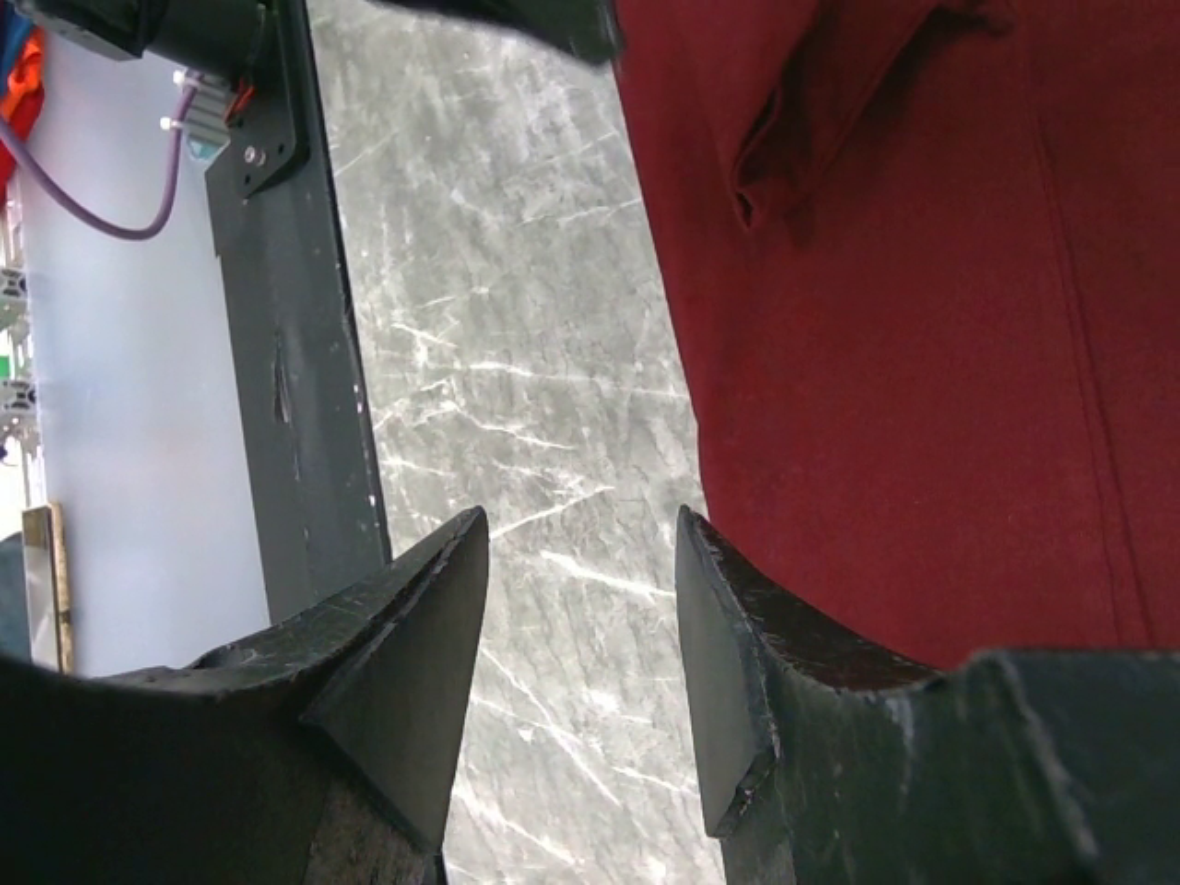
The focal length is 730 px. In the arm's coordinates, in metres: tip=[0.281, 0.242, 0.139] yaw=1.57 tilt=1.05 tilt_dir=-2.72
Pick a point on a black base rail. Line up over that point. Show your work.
Black base rail: pixel (305, 424)
Where the gripper would land: (800, 502)
Error right in the picture ≈ -0.300 m
Error up in the picture ≈ 0.037 m
Picture right, in the arm's axes = (cos(yaw), sin(yaw)) = (cos(1.57), sin(1.57)) = (0.001, 1.000)
Picture up, in the arm's axes = (-sin(yaw), cos(yaw)) = (-1.000, 0.001)
Move = error right * picture right + error up * picture up = -0.300 * (0.001, 1.000) + 0.037 * (-1.000, 0.001) = (-0.037, -0.300) m
Goal = tip + move = (0.281, 0.242) + (-0.037, -0.300) = (0.244, -0.058) m
Length of the move = sqrt((-0.037)^2 + (-0.300)^2) = 0.302 m
Already lined up (within 0.02 m)? 0.302 >= 0.02, so no
